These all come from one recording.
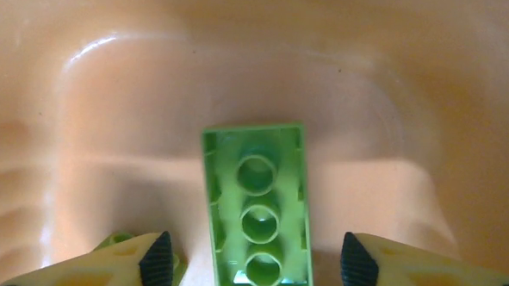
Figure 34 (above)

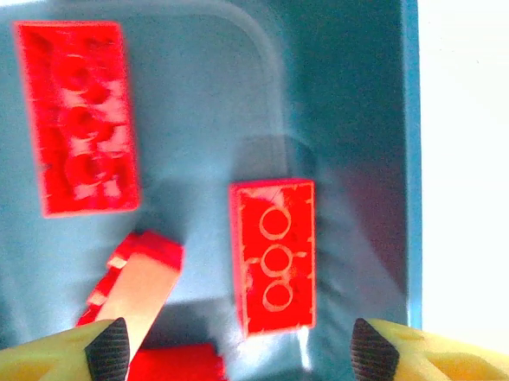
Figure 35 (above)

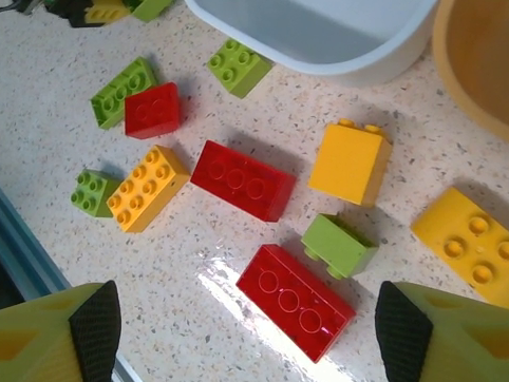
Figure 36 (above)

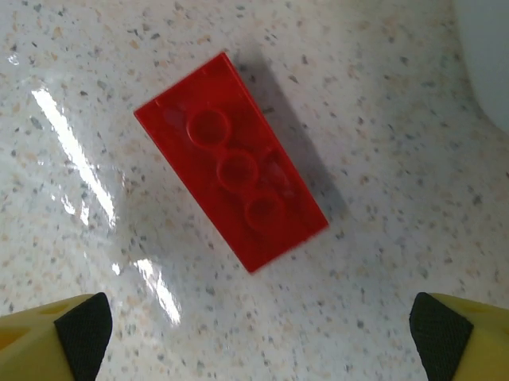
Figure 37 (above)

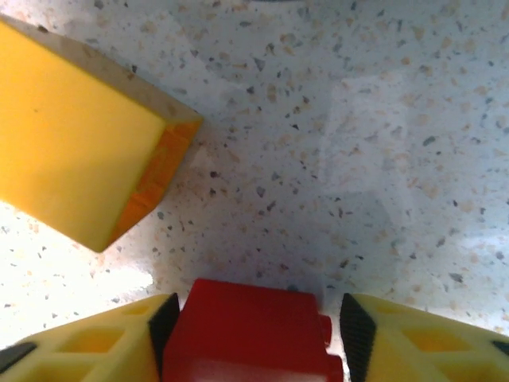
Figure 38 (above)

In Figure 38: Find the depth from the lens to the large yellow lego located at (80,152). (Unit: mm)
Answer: 58 millimeters.
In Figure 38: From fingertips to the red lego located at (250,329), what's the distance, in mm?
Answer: 17 millimeters.
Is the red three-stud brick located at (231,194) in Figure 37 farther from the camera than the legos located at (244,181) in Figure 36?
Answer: No.
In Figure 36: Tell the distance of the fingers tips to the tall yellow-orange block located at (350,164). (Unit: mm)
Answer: 143 millimeters.
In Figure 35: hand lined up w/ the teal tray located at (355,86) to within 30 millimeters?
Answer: No.
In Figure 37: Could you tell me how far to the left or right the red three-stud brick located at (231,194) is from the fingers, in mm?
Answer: Left by 9 millimeters.
